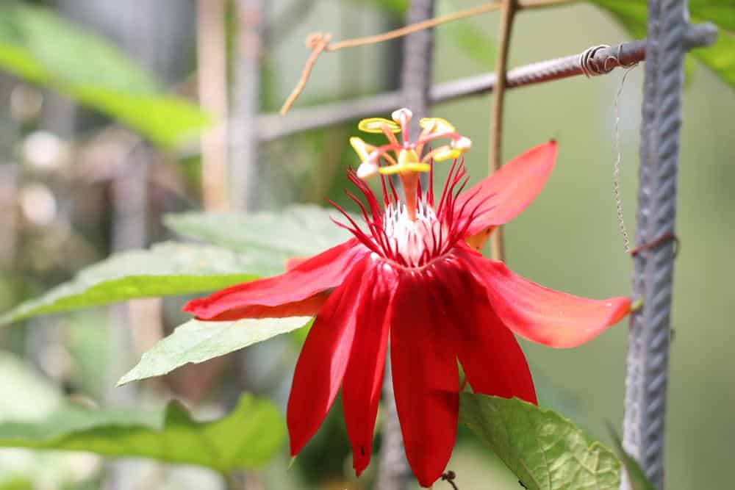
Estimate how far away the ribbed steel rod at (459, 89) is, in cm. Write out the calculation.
Endpoints: (255, 130), (716, 33)
True size ≈ 11.2 cm
Apparent size = sqrt((716 - 255)^2 + (130 - 33)^2) = 471 px
Focal length ≈ 1880 px
Distance = focal length * true size / apparent size = 1880 * 11.2 / 471 = 44.7 cm
